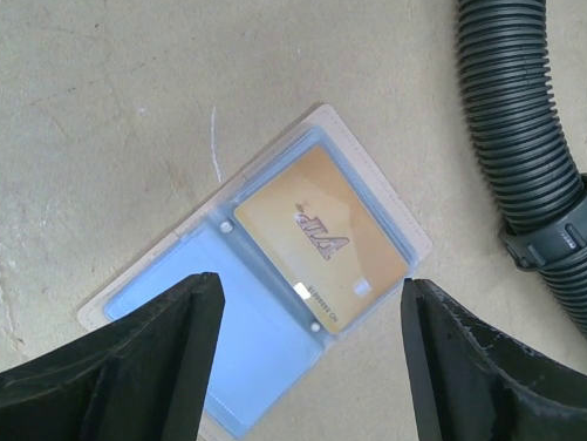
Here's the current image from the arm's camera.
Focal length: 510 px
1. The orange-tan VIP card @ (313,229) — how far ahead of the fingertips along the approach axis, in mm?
Roughly 81 mm ahead of the tips.
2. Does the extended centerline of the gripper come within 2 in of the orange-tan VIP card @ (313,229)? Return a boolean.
false
